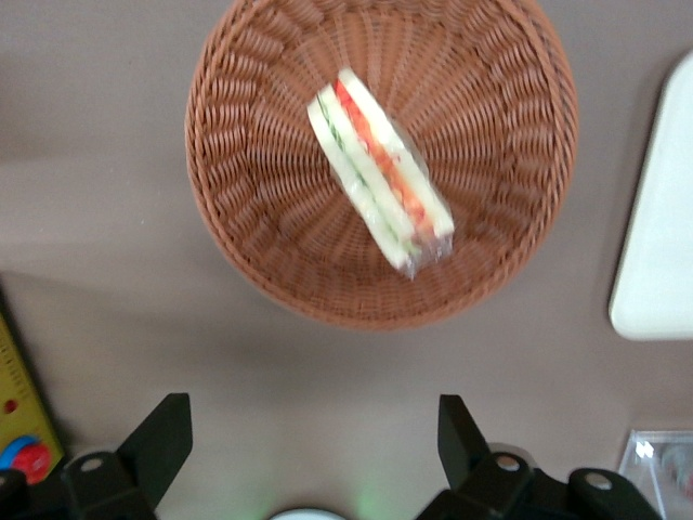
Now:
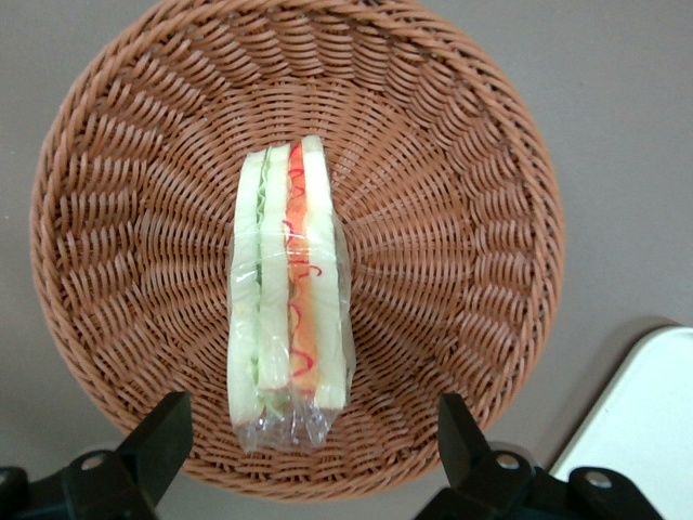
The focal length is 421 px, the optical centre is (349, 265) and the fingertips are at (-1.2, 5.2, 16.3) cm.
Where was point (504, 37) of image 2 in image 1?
out of view
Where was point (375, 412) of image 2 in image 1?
[478, 238]
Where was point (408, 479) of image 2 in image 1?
[520, 268]
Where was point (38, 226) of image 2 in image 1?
[201, 197]
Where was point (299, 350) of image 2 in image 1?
[412, 210]
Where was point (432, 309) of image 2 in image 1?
[485, 145]
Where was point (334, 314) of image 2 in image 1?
[422, 179]
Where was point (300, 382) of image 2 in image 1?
[422, 227]
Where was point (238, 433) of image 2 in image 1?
[402, 272]
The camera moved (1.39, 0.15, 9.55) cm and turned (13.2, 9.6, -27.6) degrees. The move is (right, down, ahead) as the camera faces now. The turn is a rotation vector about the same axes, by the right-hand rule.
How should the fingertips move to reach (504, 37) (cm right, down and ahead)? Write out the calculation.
In image 1: out of view, so can't triangulate
Depth by eye ≈ 25.5 cm
Right of the camera ≈ 9.4 cm
Down from the camera ≈ -14.0 cm
From the fingertips = (right, down, depth) - fingertips = (9.4, -14.0, 25.5) - (-1.2, 5.2, 16.3) = (10.6, -19.2, 9.2) cm
Would the fingertips close on that exact spot? no
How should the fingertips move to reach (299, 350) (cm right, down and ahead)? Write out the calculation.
In image 1: (412, 210)
Lens distortion: small
With the camera's turn undone = (412, 210) rotated by (-13.2, -9.6, 27.6) degrees = (339, 323)
Disparity in x = 339 - 299 = 40 px
Pixels from centre = 339 - 349 = -10 px
Depth = (focal length · move right - pixels from centre · move ahead) / disparity = (421 · 1.39 - (-10) · 9.55) / 40 = (585.19 - (-95.5)) / 40 = 680.69 / 40 = 17.0 cm
Right of the camera = (x - centre x) · depth / focal length = (299 - 349) · 17.0 / 421 = -2.0 cm
Down from the camera = (y - centre y) · depth / focal length = (350 - 265) · 17.0 / 421 = 3.4 cm
From the fingertips = (right, down, depth) - fingertips = (-2.0, 3.4, 17.0) - (-1.2, 5.2, 16.3) = (-0.8, -1.8, 0.7) cm
Would the fingertips close on that exact spot? maybe
